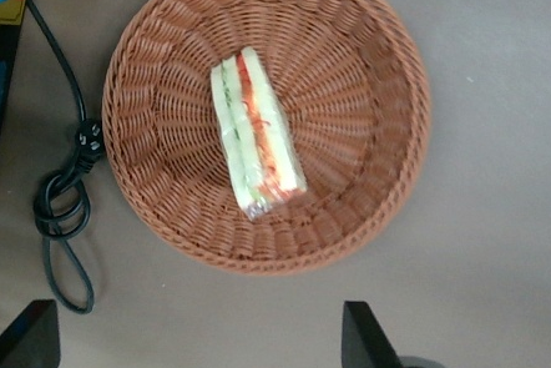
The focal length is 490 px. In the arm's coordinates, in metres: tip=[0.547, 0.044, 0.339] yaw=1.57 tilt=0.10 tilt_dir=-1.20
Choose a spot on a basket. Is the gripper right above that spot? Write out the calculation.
Basket: pixel (151, 71)
Going straight down, the gripper lands at: (250, 162)
Offset right in the image ≈ -0.101 m
Offset up in the image ≈ 0.067 m
Image right, in the arm's axes = (cos(yaw), sin(yaw)) = (cos(1.57), sin(1.57)) = (0.001, 1.000)
Image up, in the arm's axes = (-sin(yaw), cos(yaw)) = (-1.000, 0.001)
Move = offset right × image right + offset up × image up = -0.101 × (0.001, 1.000) + 0.067 × (-1.000, 0.001) = (-0.067, -0.101) m
Goal = tip + move = (0.547, 0.044) + (-0.067, -0.101) = (0.480, -0.057) m
Distance to move = √((-0.067)² + (-0.101)²) = 0.121 m
Lined up (within 0.02 m)? 0.121 ≥ 0.02, so no
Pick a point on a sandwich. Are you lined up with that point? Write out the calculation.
Sandwich: pixel (257, 137)
Going straight down, the gripper lands at: (250, 162)
Offset right in the image ≈ 0.005 m
Offset up in the image ≈ 0.016 m
Image right, in the arm's axes = (cos(yaw), sin(yaw)) = (cos(1.57), sin(1.57)) = (0.001, 1.000)
Image up, in the arm's axes = (-sin(yaw), cos(yaw)) = (-1.000, 0.001)
Move = offset right × image right + offset up × image up = 0.005 × (0.001, 1.000) + 0.016 × (-1.000, 0.001) = (-0.016, 0.005) m
Goal = tip + move = (0.547, 0.044) + (-0.016, 0.005) = (0.531, 0.049) m
Distance to move = √((-0.016)² + 0.005²) = 0.017 m
Lined up (within 0.02 m)? 0.017 < 0.02, so yes
